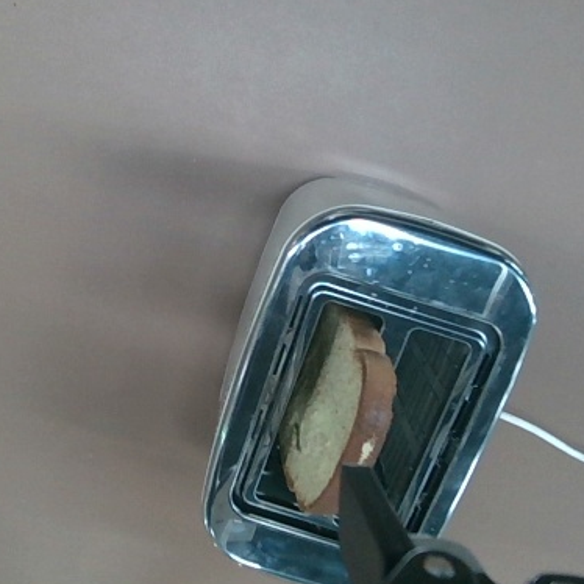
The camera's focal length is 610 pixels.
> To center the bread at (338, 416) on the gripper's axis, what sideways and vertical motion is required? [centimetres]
In the gripper's frame, pointing the fingers straight at the bread at (338, 416) calls for a shift of 8.3cm right and 4.5cm down.
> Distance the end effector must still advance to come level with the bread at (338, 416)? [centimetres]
Along the tool axis, the bread at (338, 416) sits beyond the tool tip by 15.9cm.
